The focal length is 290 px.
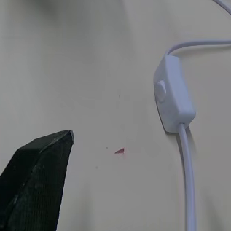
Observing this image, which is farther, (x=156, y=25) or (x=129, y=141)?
(x=156, y=25)

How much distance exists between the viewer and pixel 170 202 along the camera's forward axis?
0.580 feet

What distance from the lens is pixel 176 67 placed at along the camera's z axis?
214 millimetres

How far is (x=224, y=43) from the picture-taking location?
11.05 inches

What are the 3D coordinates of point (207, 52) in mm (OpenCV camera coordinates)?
(88, -61, 268)

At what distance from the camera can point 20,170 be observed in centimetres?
7.1

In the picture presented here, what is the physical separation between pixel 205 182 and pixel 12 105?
138mm

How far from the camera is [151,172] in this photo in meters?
0.186

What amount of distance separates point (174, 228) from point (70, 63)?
0.459 ft

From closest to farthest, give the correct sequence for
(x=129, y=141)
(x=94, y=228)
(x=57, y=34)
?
(x=94, y=228), (x=129, y=141), (x=57, y=34)

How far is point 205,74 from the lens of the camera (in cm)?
25.0

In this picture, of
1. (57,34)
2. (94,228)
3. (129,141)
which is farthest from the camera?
(57,34)

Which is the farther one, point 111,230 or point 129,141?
point 129,141

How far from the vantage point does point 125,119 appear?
20.7 cm

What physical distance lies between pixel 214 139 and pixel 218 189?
0.040 meters

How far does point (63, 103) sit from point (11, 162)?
0.131 metres

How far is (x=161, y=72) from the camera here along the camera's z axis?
21.9 cm

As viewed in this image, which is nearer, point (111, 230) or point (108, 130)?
point (111, 230)

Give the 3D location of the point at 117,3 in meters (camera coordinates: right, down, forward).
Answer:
(0.002, -0.110, 0.283)

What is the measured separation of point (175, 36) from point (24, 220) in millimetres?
242

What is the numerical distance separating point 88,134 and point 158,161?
5.0 cm

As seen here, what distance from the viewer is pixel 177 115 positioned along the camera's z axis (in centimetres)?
19.2

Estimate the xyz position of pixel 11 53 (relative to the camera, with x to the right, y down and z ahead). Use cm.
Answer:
(-7.7, -4.6, 21.9)
